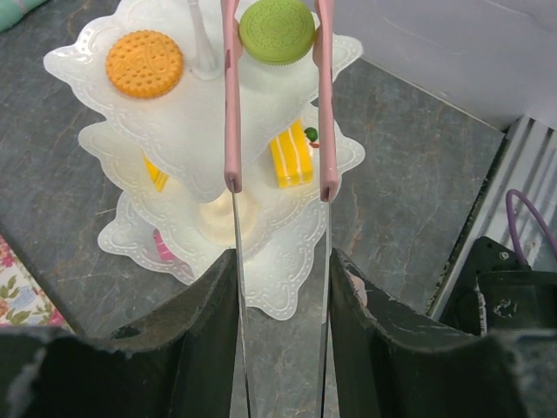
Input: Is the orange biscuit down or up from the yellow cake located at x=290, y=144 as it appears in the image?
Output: up
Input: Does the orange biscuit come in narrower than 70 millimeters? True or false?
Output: true
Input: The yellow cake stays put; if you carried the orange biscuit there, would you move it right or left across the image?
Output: right
